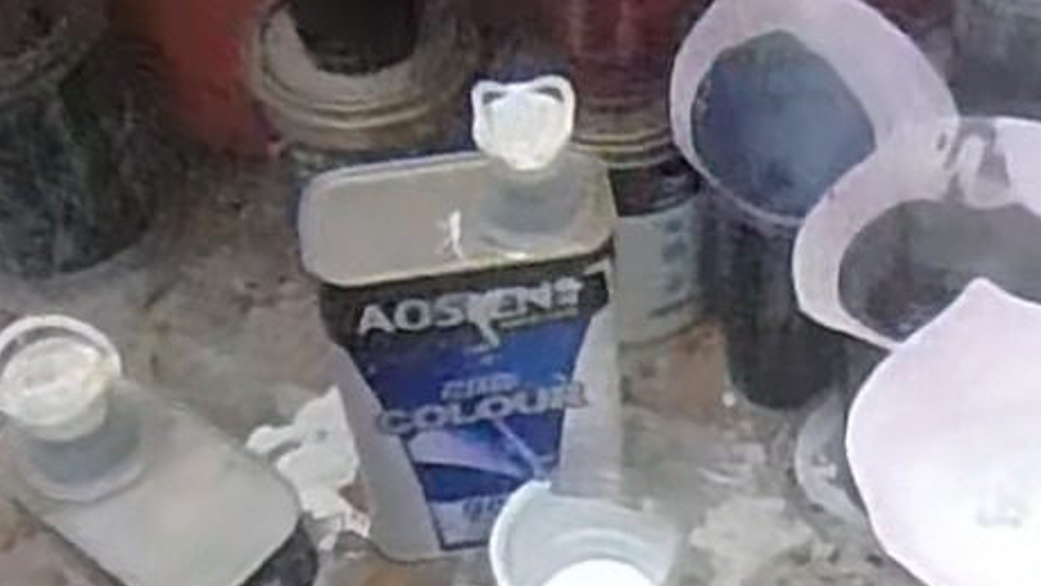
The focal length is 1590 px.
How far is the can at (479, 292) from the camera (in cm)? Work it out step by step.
Endpoints: (485, 82), (482, 551)
Physical span ≈ 19.0 cm
Span in the image = √((485 - 482)² + (551 - 82)²) = 469 px
Distance = focal length · physical span / span in the image = 1590 · 19.0 / 469 = 64.4 cm
